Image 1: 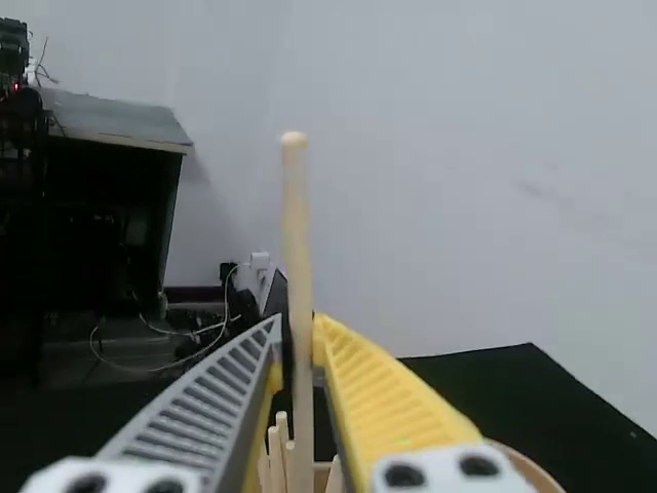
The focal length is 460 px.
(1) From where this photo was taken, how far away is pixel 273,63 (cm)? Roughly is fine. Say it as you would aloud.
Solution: One hundred fifty-two centimetres.
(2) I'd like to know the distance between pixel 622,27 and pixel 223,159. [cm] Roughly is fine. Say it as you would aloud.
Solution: One hundred twenty-one centimetres.
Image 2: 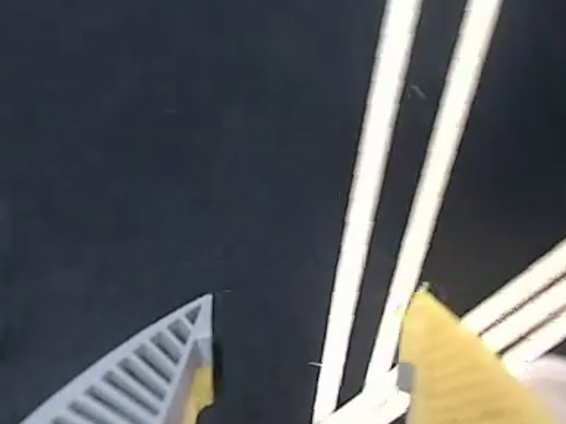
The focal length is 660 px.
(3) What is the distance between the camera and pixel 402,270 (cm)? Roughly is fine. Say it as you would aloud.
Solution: Twenty centimetres.
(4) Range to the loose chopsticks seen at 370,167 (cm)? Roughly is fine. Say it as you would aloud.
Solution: Nineteen centimetres.
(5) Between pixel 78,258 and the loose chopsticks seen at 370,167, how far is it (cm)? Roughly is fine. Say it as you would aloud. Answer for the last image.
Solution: Nine centimetres.
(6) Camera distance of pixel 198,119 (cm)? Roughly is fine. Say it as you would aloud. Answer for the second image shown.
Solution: Nineteen centimetres.
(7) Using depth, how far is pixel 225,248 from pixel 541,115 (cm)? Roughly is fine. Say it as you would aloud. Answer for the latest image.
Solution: Ten centimetres.
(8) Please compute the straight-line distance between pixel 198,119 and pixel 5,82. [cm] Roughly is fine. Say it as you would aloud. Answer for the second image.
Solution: Five centimetres.
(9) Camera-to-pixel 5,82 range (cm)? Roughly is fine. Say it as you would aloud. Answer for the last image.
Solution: Eighteen centimetres.
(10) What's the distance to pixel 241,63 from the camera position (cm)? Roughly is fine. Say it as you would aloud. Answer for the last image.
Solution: Nineteen centimetres.
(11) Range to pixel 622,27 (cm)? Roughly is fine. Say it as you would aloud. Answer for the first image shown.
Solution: Sixty-six centimetres.
